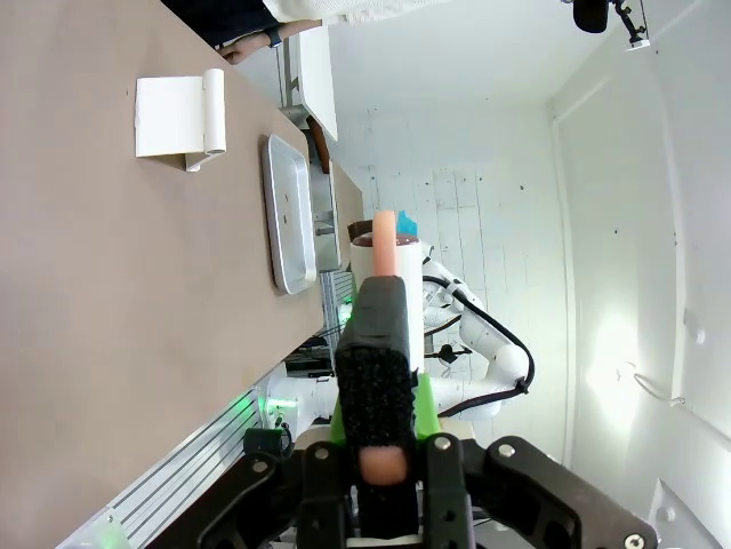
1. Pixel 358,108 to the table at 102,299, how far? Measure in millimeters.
4201
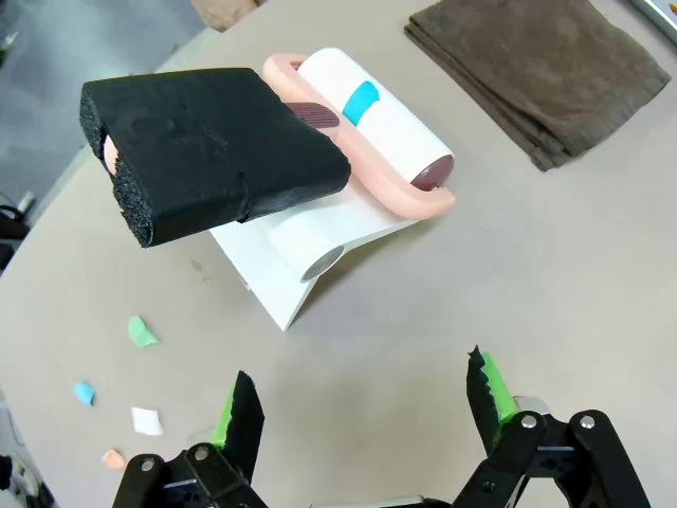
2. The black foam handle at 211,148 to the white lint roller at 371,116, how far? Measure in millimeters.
102
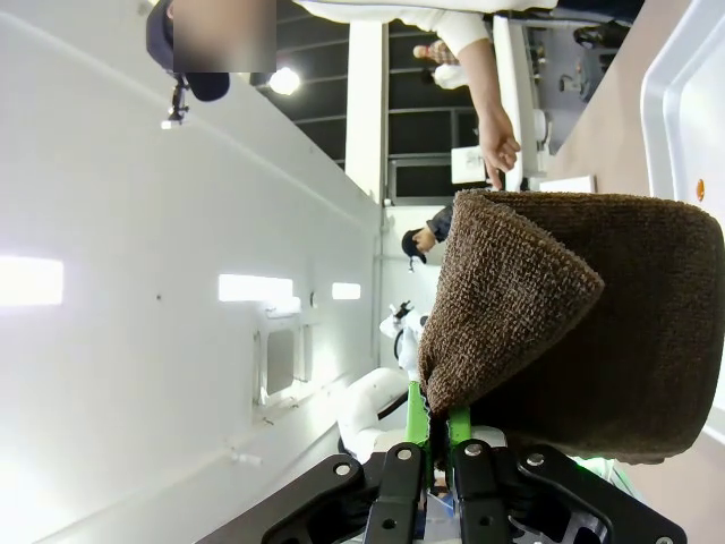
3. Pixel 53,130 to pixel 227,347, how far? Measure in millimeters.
1717
